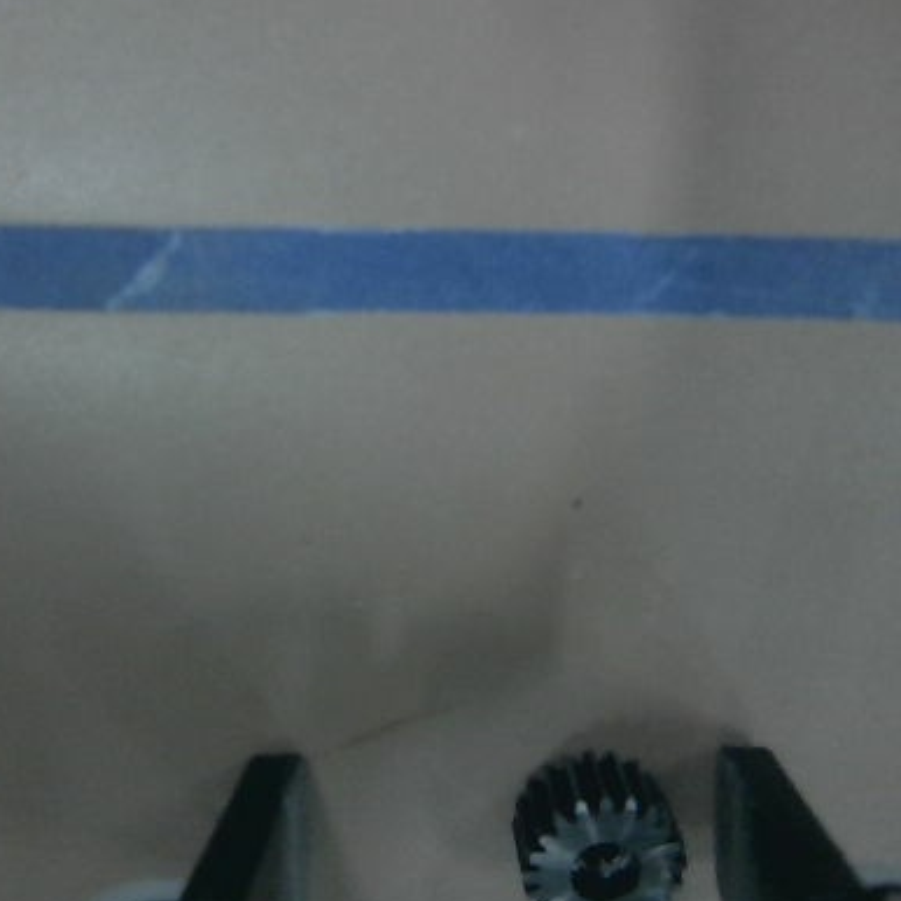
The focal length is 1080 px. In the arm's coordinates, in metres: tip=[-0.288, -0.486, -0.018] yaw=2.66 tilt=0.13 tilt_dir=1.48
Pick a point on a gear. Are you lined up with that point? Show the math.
Gear: pixel (601, 853)
Going straight down, the gripper lands at: (508, 803)
Gap right in the picture ≈ 0.010 m
Gap up in the picture ≈ 0.002 m
Picture right, in the arm's axes = (cos(yaw), sin(yaw)) = (cos(2.66), sin(2.66)) = (-0.886, 0.463)
Picture up, in the arm's axes = (-sin(yaw), cos(yaw)) = (-0.463, -0.886)
Move = gap right × picture right + gap up × picture up = 0.010 × (-0.886, 0.463) + 0.002 × (-0.463, -0.886) = (-0.010, 0.003) m
Goal = tip + move = (-0.288, -0.486) + (-0.010, 0.003) = (-0.298, -0.483) m
Length of the move = √((-0.010)² + 0.003²) = 0.010 m
Lined up (within 0.02 m)? 0.010 < 0.02, so yes
